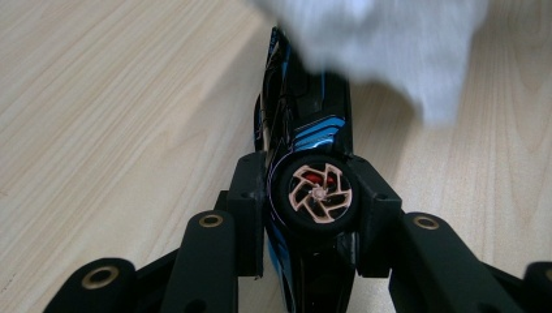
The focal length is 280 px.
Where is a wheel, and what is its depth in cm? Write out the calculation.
Location: (317, 205)
Edge pixels: (276, 195), (358, 195)
Apparent size = 358 - 276 = 82 px
Actual size ~ 2.3 cm
Distance = focal length * actual size / apparent size = 280 * 2.3 / 82 = 7.9 cm
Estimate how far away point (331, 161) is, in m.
0.084
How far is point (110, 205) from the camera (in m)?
0.148
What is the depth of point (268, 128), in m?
0.103
